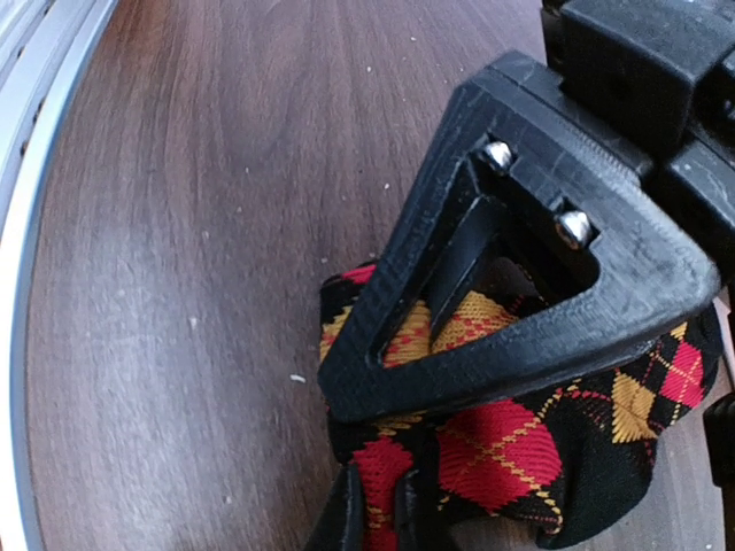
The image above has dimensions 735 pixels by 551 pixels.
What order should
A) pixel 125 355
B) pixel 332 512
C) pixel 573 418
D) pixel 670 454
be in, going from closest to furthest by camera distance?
pixel 332 512 < pixel 125 355 < pixel 573 418 < pixel 670 454

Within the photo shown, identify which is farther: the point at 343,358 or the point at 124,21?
the point at 124,21

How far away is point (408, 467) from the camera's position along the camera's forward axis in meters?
0.08

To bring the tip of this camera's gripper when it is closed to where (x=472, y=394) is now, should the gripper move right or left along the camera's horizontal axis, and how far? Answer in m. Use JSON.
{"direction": "right", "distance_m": 0.017}

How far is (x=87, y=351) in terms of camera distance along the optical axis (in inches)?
3.49

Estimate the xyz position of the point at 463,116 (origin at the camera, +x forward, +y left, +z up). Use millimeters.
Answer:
(79, -20, 34)

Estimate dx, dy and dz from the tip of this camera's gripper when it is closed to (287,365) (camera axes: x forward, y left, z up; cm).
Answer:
(1.4, 2.6, 2.8)

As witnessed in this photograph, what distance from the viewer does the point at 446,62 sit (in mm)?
190

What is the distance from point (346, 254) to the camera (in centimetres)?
12.5

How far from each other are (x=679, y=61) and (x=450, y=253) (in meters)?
0.07

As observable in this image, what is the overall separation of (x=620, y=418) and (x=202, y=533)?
143 mm

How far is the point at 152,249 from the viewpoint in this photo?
10.6 centimetres

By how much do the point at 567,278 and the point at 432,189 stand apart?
1.50 inches

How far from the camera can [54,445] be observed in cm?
7.5

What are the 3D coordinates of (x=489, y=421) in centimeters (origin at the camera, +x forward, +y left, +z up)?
(10.1, -3.3, -4.2)

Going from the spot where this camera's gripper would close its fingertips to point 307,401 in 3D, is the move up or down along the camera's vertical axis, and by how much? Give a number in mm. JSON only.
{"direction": "up", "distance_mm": 19}

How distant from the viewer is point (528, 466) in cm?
9.5

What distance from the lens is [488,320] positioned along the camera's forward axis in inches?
4.23

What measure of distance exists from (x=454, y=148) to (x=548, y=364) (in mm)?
48

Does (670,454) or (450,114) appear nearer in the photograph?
(450,114)

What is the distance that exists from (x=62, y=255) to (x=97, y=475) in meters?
0.07

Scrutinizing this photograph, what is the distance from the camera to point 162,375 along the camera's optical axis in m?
0.09

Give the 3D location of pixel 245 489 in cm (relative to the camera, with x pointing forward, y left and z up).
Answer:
(8.9, 3.4, -5.7)

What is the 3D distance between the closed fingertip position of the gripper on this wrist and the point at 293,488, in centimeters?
2.3

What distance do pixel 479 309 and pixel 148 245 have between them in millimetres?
102

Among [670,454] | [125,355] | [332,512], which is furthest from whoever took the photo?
[670,454]

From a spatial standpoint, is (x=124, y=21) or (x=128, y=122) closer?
(x=128, y=122)
